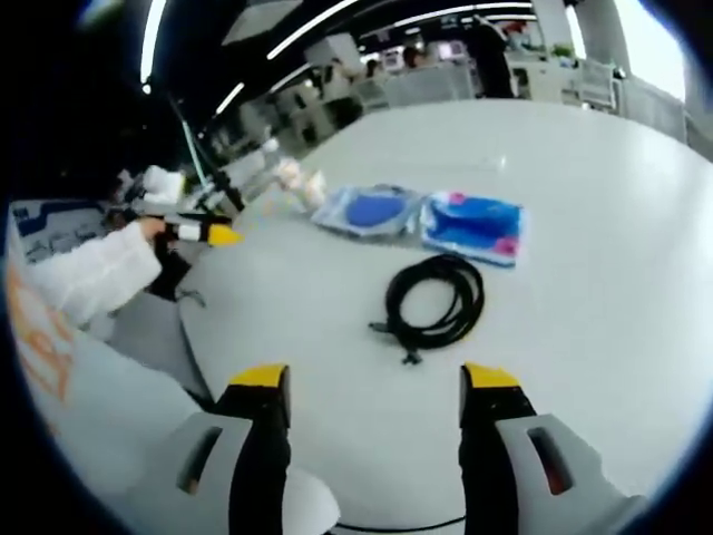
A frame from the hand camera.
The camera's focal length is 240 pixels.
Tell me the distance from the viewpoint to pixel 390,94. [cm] around 98.6cm
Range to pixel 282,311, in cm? around 31.8cm
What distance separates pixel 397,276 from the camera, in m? around 0.268m
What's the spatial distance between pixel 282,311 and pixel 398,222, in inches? around 8.4in
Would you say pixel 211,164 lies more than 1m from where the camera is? no
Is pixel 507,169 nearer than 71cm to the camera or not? yes
